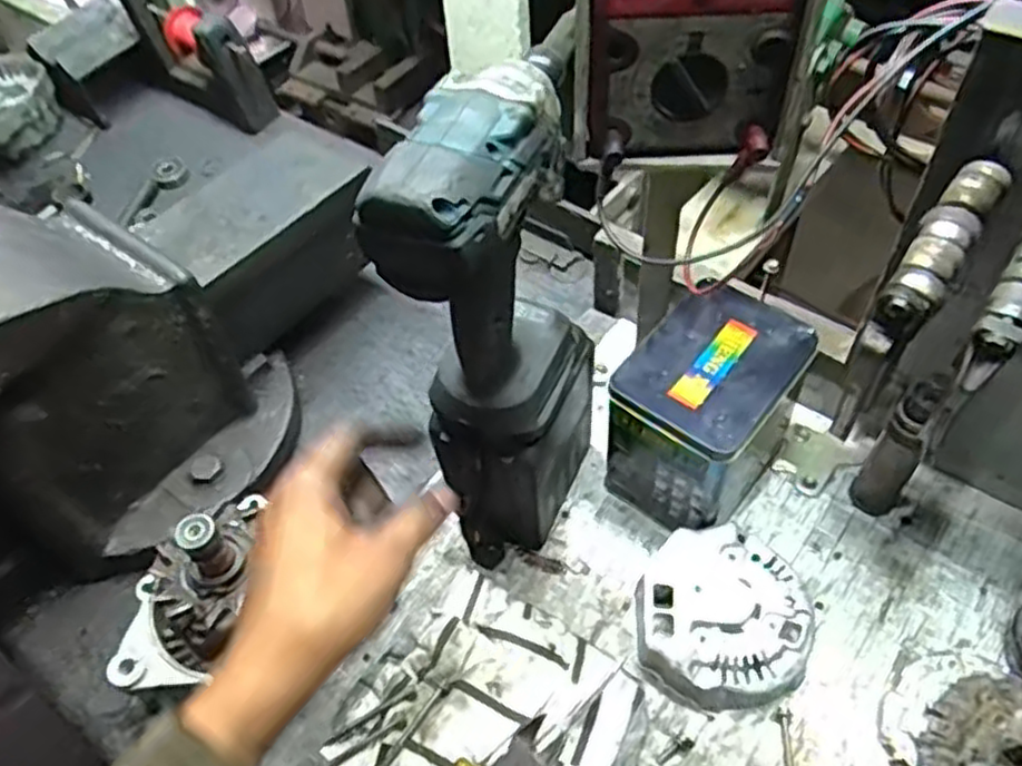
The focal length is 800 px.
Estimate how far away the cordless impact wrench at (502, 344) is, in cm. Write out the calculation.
Edges: (437, 84), (499, 564)
Real size across the view ~ 29.2 cm
Size in the image = sqrt((499 - 437)**2 + (564 - 84)**2) = 484 px
Depth = focal length * real size / size in the image = 800 * 29.2 / 484 = 48.3 cm
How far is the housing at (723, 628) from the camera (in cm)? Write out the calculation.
Edges: (728, 522), (728, 710)
Real size across the view ~ 12.2 cm
Size in the image = 710 - 522 = 188 px
Depth = focal length * real size / size in the image = 800 * 12.2 / 188 = 51.9 cm
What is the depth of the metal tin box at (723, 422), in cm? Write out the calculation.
Edges: (759, 299), (650, 517)
Real size across the view ~ 17.3 cm
Size in the image = sqrt((759 - 650)**2 + (517 - 299)**2) = 244 px
Depth = focal length * real size / size in the image = 800 * 17.3 / 244 = 56.7 cm
